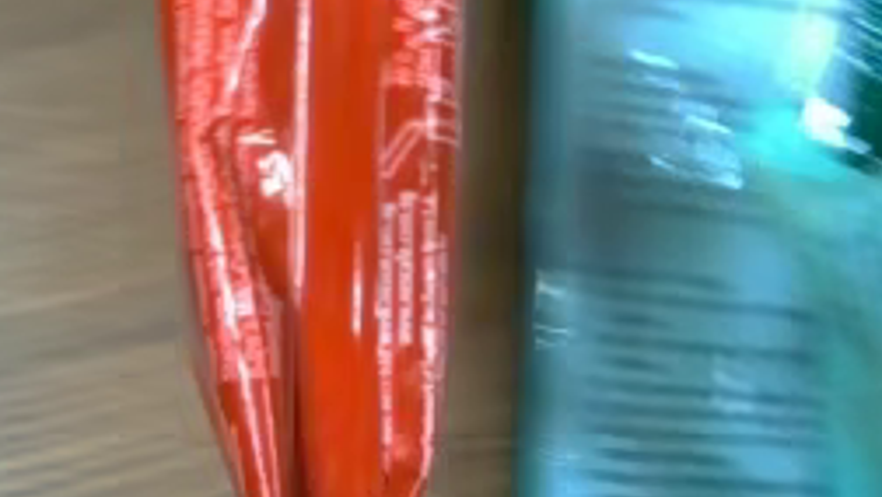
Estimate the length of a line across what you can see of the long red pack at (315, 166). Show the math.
Physical size ~ 2.4 cm
Opposite edges: (180, 169), (453, 163)
Apparent size = sqrt((453 - 180)**2 + (169 - 163)**2) = 273 px
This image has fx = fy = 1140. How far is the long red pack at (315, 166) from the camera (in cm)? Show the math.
Distance from the camera = focal length * physical size / apparent size = 1140 * 2.4 / 273 = 10.0 cm
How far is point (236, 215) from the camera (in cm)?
9.5
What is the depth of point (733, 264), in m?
0.181
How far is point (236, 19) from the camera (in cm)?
9.8
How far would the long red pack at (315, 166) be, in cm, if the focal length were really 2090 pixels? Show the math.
Distance from the camera = focal length * physical size / apparent size = 2090 * 2.4 / 273 = 18.4 cm
